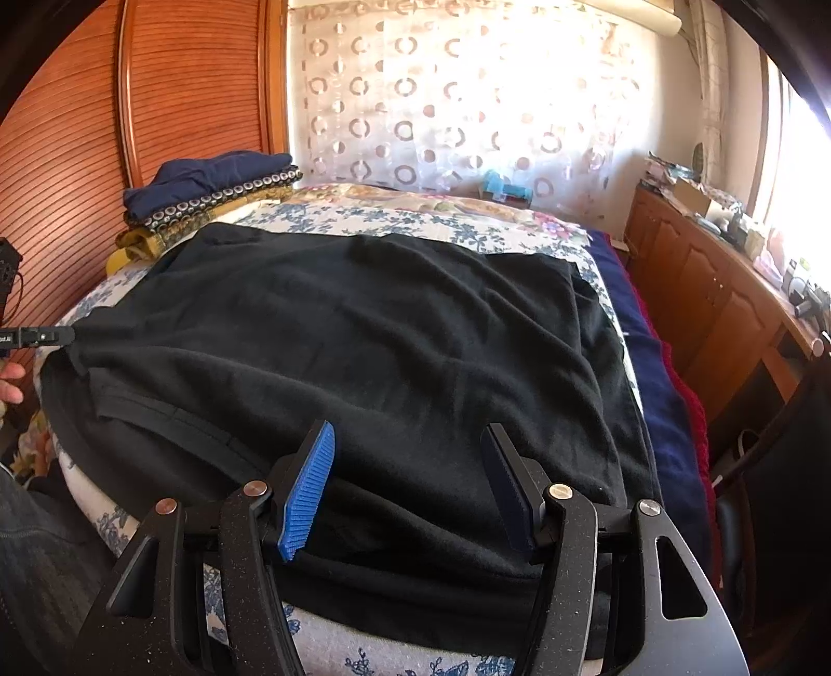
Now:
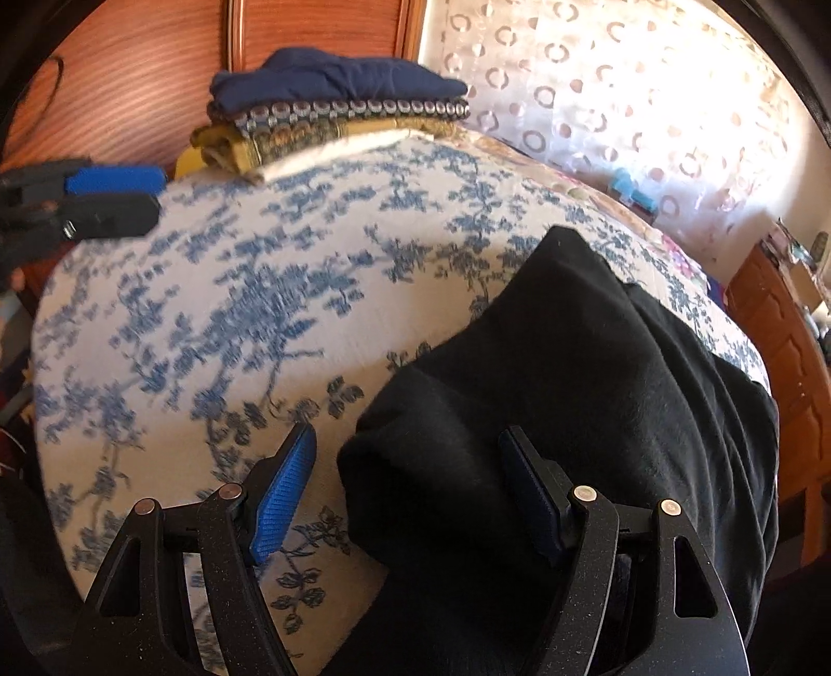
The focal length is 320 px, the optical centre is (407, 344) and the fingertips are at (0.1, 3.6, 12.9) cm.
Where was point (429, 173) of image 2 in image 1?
[271, 226]
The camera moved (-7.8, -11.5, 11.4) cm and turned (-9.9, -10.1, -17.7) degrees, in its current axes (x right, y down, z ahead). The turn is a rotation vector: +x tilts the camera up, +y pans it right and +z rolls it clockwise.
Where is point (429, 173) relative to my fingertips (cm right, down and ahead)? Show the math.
Same point in image 1: (271, 226)
Lens distortion: too large to triangulate
Depth by eye ≈ 27.9 cm
Right of the camera ≈ 2.1 cm
Down from the camera ≈ -16.6 cm
From the fingertips = (right, down, depth) − fingertips = (2.1, -16.6, 27.9) − (0.1, 3.6, 12.9) = (2.0, -20.2, 15.0) cm
Between the fingers? no
